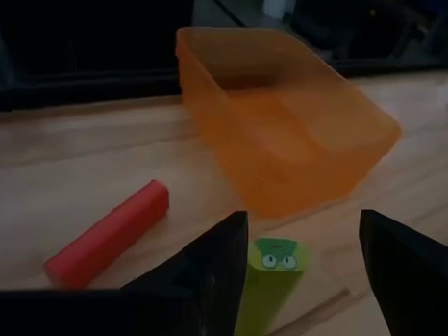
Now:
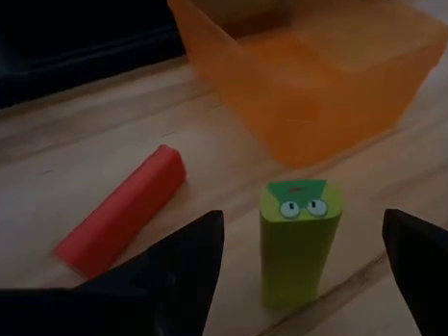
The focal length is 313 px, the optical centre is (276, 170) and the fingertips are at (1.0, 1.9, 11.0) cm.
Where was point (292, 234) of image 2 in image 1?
[268, 280]
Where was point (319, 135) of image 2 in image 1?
[288, 195]
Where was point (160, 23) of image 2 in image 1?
[161, 63]
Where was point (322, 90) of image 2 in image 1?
[299, 164]
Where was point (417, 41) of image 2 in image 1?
[375, 132]
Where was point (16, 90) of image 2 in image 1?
[15, 99]
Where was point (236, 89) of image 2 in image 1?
[225, 141]
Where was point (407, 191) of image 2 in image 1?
[350, 252]
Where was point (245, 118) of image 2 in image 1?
[226, 167]
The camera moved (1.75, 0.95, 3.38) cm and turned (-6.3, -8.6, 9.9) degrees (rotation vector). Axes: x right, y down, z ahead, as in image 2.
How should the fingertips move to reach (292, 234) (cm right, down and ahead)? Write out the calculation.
Same point in image 1: (268, 280)
Lens distortion: small
Corrected for the turn = (268, 280) rotated by (6.3, 8.6, -9.9) degrees = (330, 239)
Parallax in x = 330 - 292 = 38 px
Pixels from centre = 330 - 276 = 54 px
Depth = (focal length * move right - pixels from centre * move ahead) / parallax = (313 * 1.75 - 54 * 3.38) / 38 = (547.75 - 182.52) / 38 = 365.23 / 38 = 9.6 cm
Right of the camera = (x - centre x) * depth / focal length = (292 - 276) * 9.6 / 313 = 0.5 cm
Down from the camera = (y - centre y) * depth / focal length = (234 - 170) * 9.6 / 313 = 2.0 cm
Offset = (right, down, depth) - fingertips = (0.5, 2.0, 9.6) - (1.0, 1.9, 11.0) = (-0.5, 0.1, -1.4) cm
Would closing now pinch that exact spot? yes
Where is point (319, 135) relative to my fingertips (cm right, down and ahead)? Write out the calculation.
Same point in image 1: (288, 195)
Lens distortion: small
Corrected for the turn = (288, 195) rotated by (6.3, 8.6, -9.9) degrees = (337, 154)
Parallax in y = 154 - 135 = 19 px
Pixels from centre = 154 - 170 = -16 px
Depth = (focal length * move down - pixels from centre * move ahead) / parallax = (313 * 0.95 - (-16) * 3.38) / 19 = (297.35 - (-54.08)) / 19 = 351.43 / 19 = 18.5 cm
Right of the camera = (x - centre x) * depth / focal length = (319 - 276) * 18.5 / 313 = 2.5 cm
Down from the camera = (y - centre y) * depth / focal length = (135 - 170) * 18.5 / 313 = -2.1 cm
Offset = (right, down, depth) - fingertips = (2.5, -2.1, 18.5) - (1.0, 1.9, 11.0) = (1.5, -4.0, 7.5) cm
Would closing now pinch that exact spot? no
